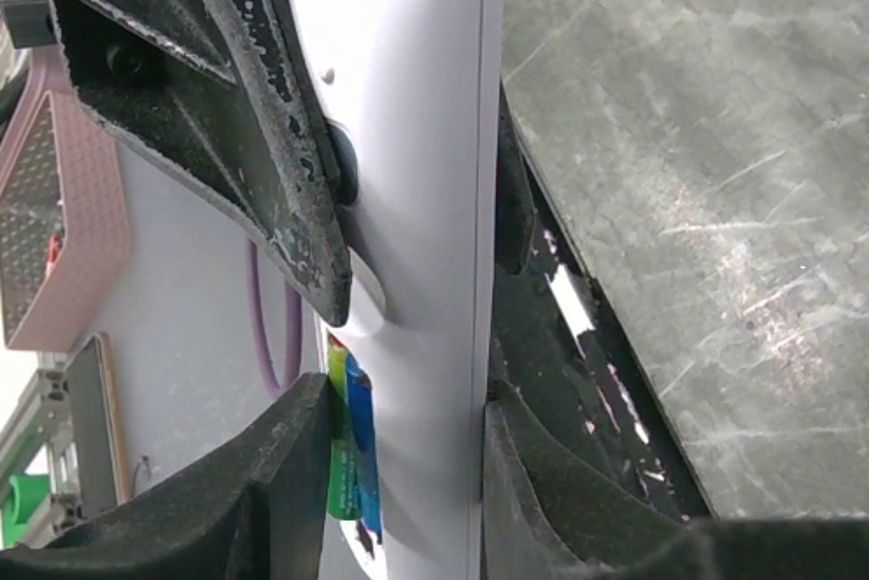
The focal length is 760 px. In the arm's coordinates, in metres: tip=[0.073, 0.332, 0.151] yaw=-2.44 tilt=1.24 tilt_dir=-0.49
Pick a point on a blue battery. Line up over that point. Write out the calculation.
Blue battery: pixel (358, 382)
Spot straight below the gripper: (739, 411)
Offset right in the picture: about 0.009 m (as if seen from straight overhead; perspective puts the point's pixel left of the landing spot)
Offset up in the picture: about 0.000 m
Picture right, in the arm's axes = (cos(yaw), sin(yaw)) = (cos(-2.44), sin(-2.44)) = (-0.764, -0.645)
Picture up, in the arm's axes = (-sin(yaw), cos(yaw)) = (0.645, -0.764)
Move = offset right * picture right + offset up * picture up = 0.009 * (-0.764, -0.645) + 0.000 * (0.645, -0.764) = (-0.007, -0.006) m
Target = tip + move = (0.073, 0.332) + (-0.007, -0.006) = (0.066, 0.326) m
Distance to move = sqrt((-0.007)^2 + (-0.006)^2) = 0.009 m
Already lined up (within 0.02 m)? 0.009 < 0.02, so yes
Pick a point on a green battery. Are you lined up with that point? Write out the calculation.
Green battery: pixel (342, 444)
Spot straight below the gripper: (739, 411)
Offset right in the picture: about -0.005 m
Offset up in the picture: about -0.010 m
Picture right, in the arm's axes = (cos(yaw), sin(yaw)) = (cos(-2.44), sin(-2.44)) = (-0.764, -0.645)
Picture up, in the arm's axes = (-sin(yaw), cos(yaw)) = (0.645, -0.764)
Move = offset right * picture right + offset up * picture up = -0.005 * (-0.764, -0.645) + (-0.010) * (0.645, -0.764) = (-0.003, 0.011) m
Target = tip + move = (0.073, 0.332) + (-0.003, 0.011) = (0.070, 0.343) m
Distance to move = sqrt((-0.003)^2 + 0.011^2) = 0.011 m
Lined up (within 0.02 m)? 0.011 < 0.02, so yes
